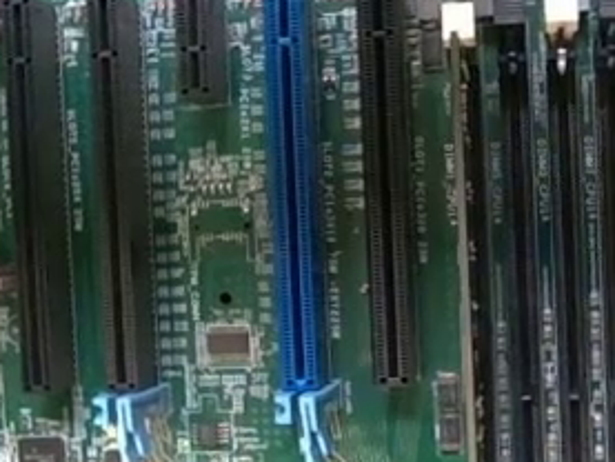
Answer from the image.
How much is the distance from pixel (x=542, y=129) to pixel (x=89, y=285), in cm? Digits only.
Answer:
11.0
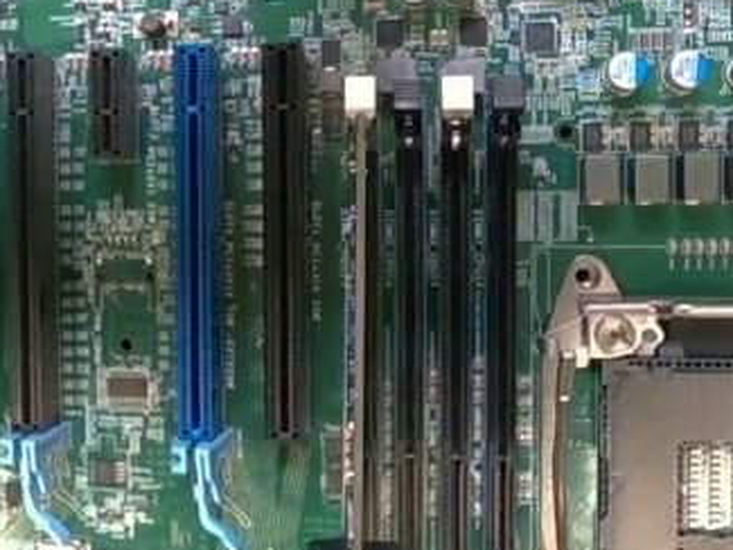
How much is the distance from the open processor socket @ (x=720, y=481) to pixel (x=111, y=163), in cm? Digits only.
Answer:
15.8
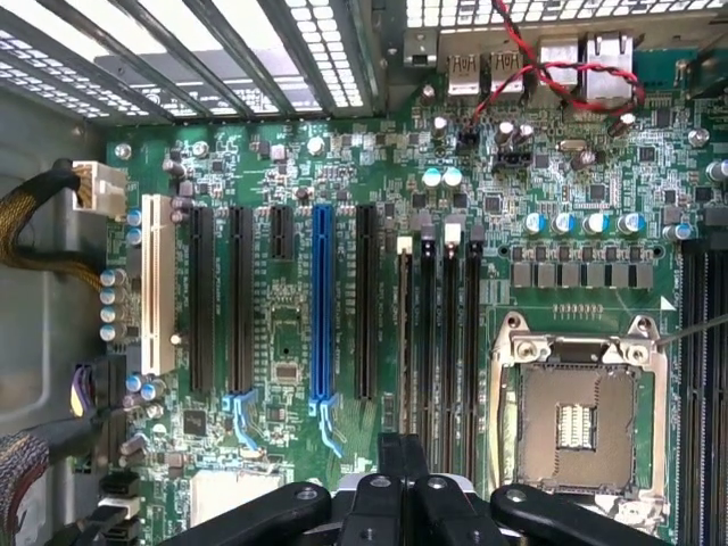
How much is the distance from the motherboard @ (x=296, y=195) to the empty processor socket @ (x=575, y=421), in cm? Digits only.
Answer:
16.6
